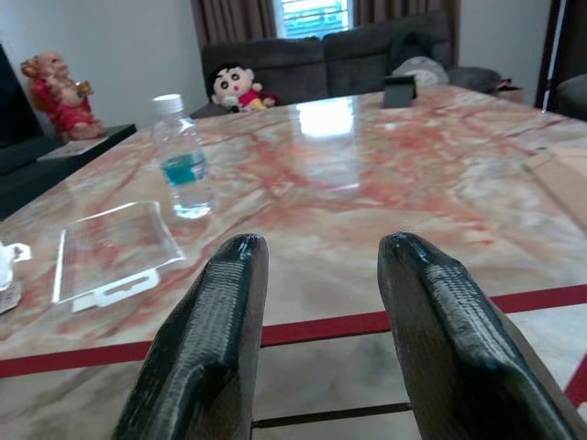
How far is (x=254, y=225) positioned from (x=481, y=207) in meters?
0.238

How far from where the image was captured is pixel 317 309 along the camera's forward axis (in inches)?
10.86

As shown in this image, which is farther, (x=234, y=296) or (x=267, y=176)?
(x=267, y=176)

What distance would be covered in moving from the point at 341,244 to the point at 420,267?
0.905 feet

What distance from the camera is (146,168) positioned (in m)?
0.670

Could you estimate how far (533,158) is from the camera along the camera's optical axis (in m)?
0.449

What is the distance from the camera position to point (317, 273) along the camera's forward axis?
31.4cm

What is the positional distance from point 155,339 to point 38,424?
1357 millimetres

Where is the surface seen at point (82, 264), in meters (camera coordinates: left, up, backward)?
(0.219, -0.049, -0.378)

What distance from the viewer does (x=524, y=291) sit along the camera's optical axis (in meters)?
0.267

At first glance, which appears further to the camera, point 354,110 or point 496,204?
point 354,110

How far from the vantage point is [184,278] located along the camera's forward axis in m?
0.332

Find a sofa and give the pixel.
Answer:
(349, 55)

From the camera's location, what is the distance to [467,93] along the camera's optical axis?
864mm

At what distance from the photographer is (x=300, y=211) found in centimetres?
42.1

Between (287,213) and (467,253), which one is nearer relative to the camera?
(467,253)

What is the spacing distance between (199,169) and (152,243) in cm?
9.8

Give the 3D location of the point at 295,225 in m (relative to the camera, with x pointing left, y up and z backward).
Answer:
(0.000, -0.008, -0.393)
